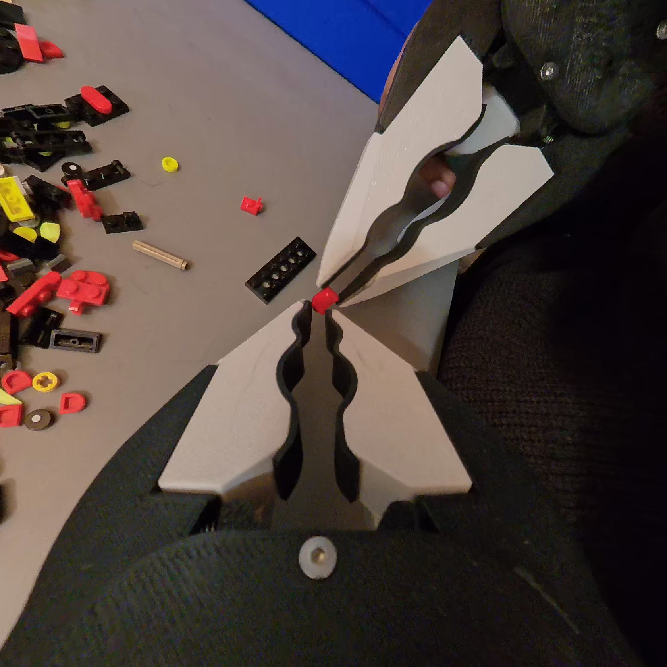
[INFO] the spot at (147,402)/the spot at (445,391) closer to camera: the spot at (445,391)
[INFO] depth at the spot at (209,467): 66 mm
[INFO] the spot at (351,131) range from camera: 255 mm
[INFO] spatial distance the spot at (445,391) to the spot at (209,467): 62 mm
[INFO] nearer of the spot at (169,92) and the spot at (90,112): the spot at (90,112)
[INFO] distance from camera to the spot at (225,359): 99 mm
